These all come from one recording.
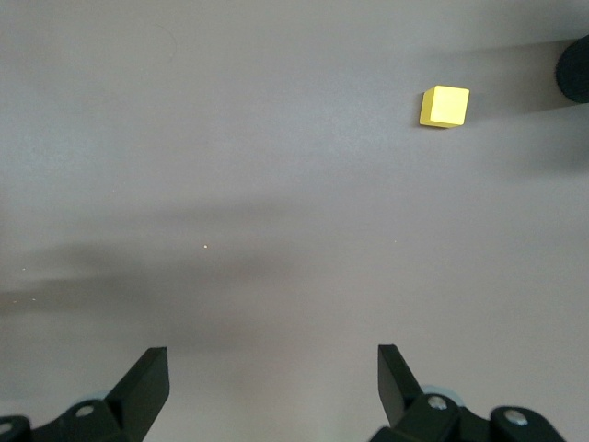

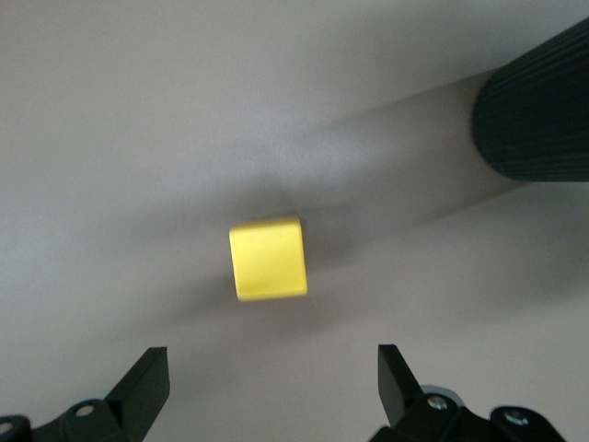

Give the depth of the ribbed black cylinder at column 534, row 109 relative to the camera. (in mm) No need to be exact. Around 214 millimeters
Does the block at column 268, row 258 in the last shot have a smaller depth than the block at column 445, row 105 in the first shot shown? Yes
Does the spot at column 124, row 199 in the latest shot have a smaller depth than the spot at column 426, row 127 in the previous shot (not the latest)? Yes
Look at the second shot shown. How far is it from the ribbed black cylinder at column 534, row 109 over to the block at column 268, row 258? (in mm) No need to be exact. Around 191 millimeters
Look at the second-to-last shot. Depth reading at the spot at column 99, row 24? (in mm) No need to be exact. Around 534 millimeters
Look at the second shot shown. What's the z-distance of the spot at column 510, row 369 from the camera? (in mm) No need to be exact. Around 306 millimeters
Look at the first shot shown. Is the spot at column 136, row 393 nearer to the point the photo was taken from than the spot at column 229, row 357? Yes
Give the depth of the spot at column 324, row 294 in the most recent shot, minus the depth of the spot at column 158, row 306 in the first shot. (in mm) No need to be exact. -317 millimeters
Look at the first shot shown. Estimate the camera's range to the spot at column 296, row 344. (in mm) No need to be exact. Around 623 millimeters
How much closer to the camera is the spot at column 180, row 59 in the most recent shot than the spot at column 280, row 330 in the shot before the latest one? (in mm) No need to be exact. 343 millimeters
